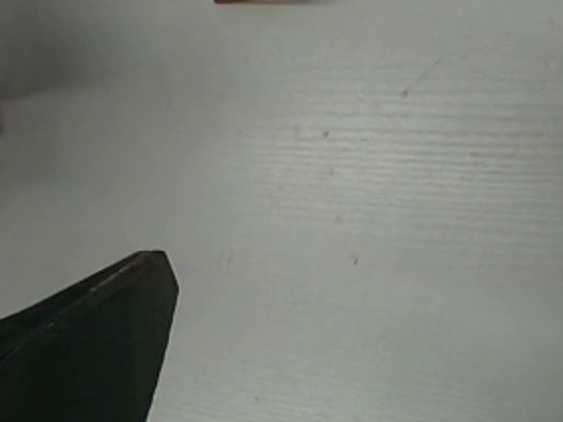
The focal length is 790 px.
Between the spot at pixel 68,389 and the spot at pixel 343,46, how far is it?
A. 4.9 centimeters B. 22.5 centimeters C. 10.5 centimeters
B. 22.5 centimeters
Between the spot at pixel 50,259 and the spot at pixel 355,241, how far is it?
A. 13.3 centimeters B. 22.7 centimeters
A. 13.3 centimeters
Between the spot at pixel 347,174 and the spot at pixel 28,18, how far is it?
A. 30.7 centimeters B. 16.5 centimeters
B. 16.5 centimeters
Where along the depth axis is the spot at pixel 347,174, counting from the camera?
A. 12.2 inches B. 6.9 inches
A. 12.2 inches
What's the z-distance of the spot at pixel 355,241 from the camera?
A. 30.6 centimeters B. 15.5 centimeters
A. 30.6 centimeters
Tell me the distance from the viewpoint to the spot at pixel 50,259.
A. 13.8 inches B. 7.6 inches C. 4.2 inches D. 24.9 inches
A. 13.8 inches
